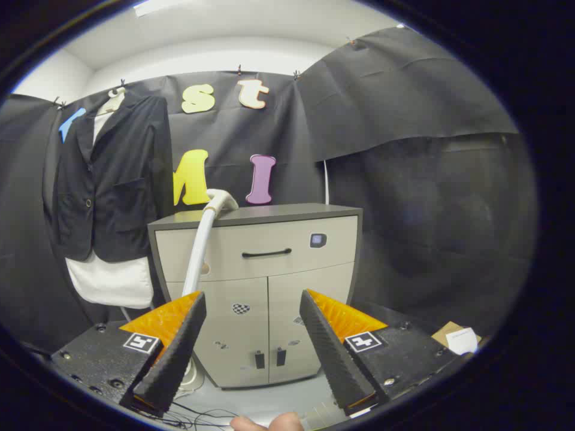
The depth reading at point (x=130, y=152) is 38.7 cm.
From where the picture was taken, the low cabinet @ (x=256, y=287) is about 43.6 cm away.
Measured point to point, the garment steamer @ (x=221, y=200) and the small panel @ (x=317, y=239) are 26.0 cm apart.
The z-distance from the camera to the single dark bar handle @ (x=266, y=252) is 42.0 cm.
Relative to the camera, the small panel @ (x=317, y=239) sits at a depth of 46.1 cm.
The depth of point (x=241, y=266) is 41.7 cm.
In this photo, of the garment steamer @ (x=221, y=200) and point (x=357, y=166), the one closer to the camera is the garment steamer @ (x=221, y=200).
